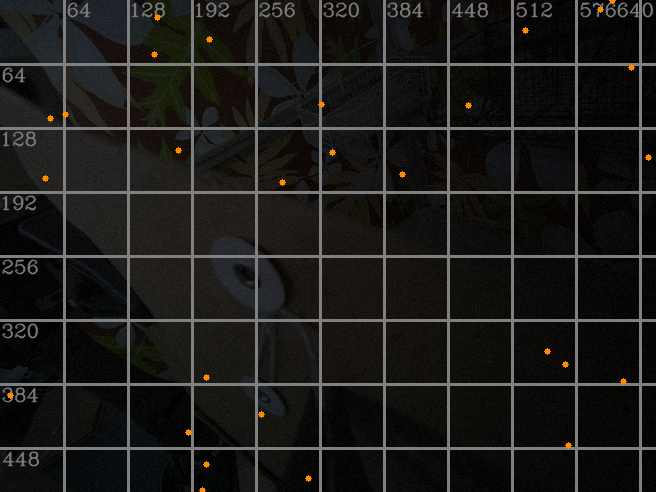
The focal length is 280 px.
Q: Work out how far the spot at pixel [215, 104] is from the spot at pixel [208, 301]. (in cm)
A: 61.9 centimetres.
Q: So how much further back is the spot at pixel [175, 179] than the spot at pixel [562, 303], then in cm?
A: 2.5 centimetres.
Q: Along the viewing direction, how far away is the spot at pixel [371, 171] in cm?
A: 82.0 centimetres.
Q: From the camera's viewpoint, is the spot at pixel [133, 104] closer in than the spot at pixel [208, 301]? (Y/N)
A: N.
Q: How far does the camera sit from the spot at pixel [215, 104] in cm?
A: 59.3 centimetres.
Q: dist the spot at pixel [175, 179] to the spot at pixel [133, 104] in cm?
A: 63.3 centimetres.
